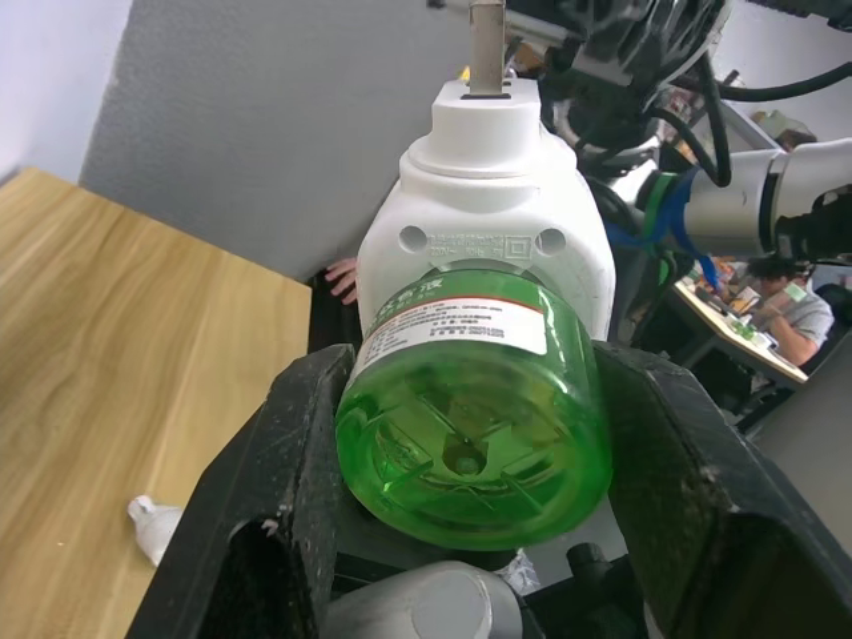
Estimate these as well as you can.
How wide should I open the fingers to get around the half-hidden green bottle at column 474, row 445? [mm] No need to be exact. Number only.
41
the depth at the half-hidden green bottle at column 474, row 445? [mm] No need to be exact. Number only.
82
